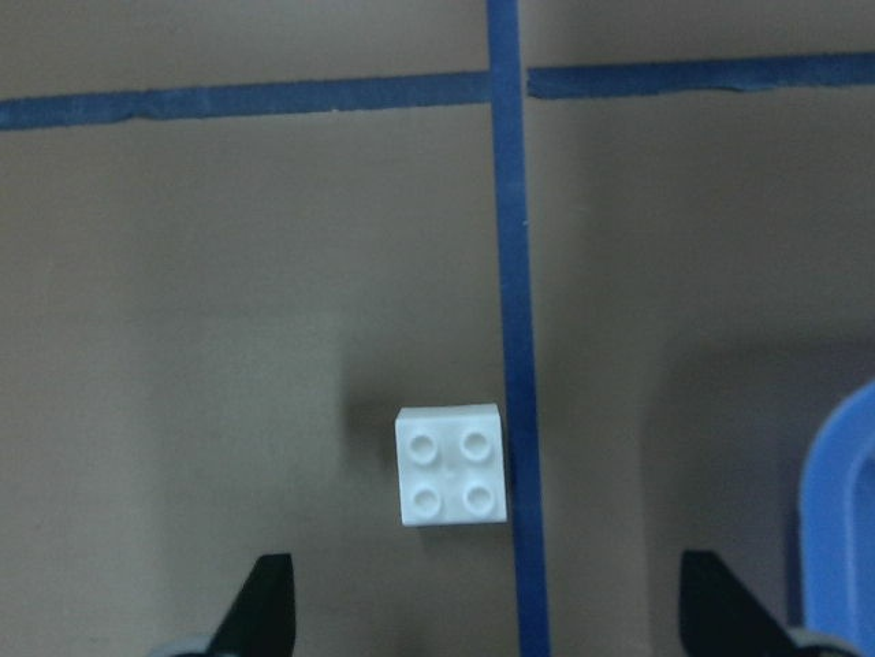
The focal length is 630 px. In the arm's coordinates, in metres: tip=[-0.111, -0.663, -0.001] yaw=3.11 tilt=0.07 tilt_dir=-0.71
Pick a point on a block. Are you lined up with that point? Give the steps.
Block: pixel (451, 452)
Spot straight below the gripper: (488, 526)
Offset right in the image ≈ -0.010 m
Offset up in the image ≈ 0.025 m
Image right, in the arm's axes = (cos(yaw), sin(yaw)) = (cos(3.11), sin(3.11)) = (-1.000, 0.032)
Image up, in the arm's axes = (-sin(yaw), cos(yaw)) = (-0.032, -1.000)
Move = offset right · image right + offset up · image up = -0.010 · (-1.000, 0.032) + 0.025 · (-0.032, -1.000) = (0.009, -0.025) m
Target = tip + move = (-0.111, -0.663) + (0.009, -0.025) = (-0.102, -0.688) m
Length of the move = √(0.009² + (-0.025)²) = 0.027 m
Lined up (within 0.02 m)? 0.027 ≥ 0.02, so no
